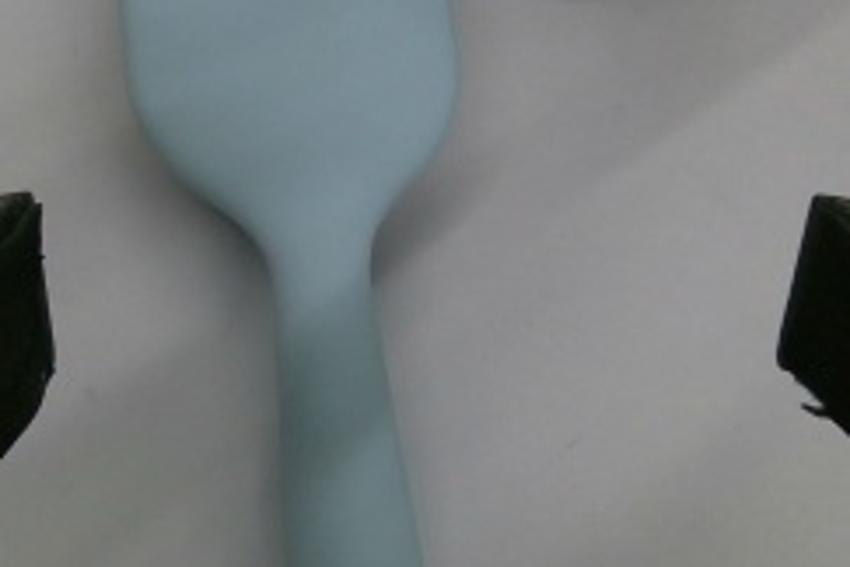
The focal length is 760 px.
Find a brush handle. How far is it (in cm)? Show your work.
Location: (355, 565)
Edge pixels: (283, 455), (398, 447)
Size in the image = √((398 - 283)² + (455 - 447)²) = 115 px
True size ≈ 2.2 cm
Distance from the camera = focal length · true size / size in the image = 760 · 2.2 / 115 = 14.5 cm
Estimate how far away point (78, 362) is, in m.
0.169
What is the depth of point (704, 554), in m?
0.179
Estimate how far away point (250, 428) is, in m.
0.171
